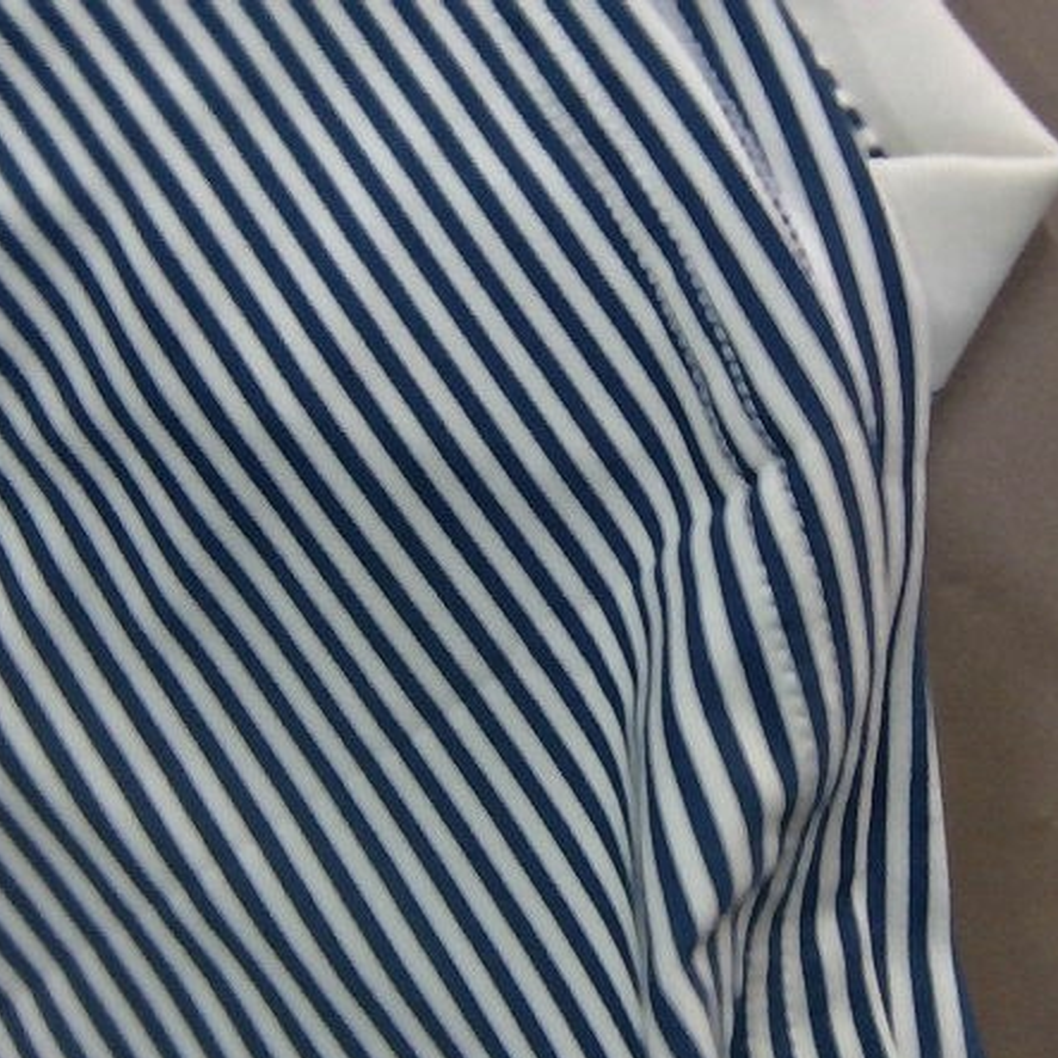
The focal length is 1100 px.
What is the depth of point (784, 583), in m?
0.144
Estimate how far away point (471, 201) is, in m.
0.160
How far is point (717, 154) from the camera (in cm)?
15.3
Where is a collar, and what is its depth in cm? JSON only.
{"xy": [944, 120], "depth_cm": 15.5}
